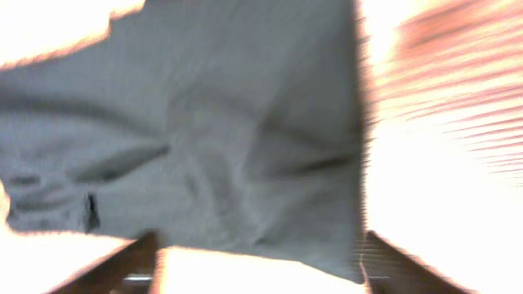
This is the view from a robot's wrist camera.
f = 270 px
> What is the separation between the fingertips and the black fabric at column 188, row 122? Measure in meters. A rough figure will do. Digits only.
0.13
